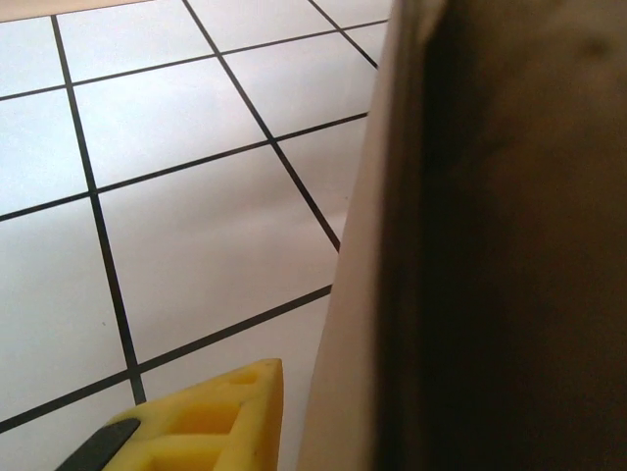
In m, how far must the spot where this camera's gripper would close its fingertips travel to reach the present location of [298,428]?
0.06

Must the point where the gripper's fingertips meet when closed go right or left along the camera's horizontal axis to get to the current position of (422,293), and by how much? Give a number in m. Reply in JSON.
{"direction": "right", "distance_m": 0.047}

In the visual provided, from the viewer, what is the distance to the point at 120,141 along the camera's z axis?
0.723 ft

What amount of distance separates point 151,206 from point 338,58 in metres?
0.18

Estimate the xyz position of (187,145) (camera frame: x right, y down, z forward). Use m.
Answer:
(-0.071, -0.053, 0.222)

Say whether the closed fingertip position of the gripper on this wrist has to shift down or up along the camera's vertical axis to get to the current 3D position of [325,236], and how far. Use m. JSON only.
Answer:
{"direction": "up", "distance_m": 0.035}

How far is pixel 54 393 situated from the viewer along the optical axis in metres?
0.14

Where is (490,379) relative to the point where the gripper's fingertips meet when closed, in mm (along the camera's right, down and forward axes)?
(64, 18, 48)

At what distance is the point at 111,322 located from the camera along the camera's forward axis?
0.16 metres

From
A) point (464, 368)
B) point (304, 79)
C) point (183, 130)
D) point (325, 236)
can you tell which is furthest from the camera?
point (304, 79)

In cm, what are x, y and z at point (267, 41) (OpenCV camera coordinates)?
(-3.3, -14.8, 29.1)

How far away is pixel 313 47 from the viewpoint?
0.947ft

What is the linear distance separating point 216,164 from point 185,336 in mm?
98

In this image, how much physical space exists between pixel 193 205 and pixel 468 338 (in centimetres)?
14.1

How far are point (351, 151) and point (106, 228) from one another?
0.14 metres

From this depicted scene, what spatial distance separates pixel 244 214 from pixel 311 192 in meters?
0.04

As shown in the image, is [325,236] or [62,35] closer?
[325,236]

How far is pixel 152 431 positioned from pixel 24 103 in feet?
0.84

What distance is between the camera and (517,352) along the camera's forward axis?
0.481 ft

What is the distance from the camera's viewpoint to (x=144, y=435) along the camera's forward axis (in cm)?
6.0

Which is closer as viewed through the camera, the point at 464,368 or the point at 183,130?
the point at 464,368

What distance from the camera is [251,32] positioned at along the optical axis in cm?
29.7

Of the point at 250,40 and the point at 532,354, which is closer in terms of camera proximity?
the point at 532,354

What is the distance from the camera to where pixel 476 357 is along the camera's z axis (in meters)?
0.15

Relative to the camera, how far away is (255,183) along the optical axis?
0.681 feet

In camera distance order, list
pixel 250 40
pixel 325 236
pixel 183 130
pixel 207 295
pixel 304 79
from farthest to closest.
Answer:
1. pixel 250 40
2. pixel 304 79
3. pixel 183 130
4. pixel 325 236
5. pixel 207 295

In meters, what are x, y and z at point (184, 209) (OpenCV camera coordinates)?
(-0.064, -0.014, 0.195)
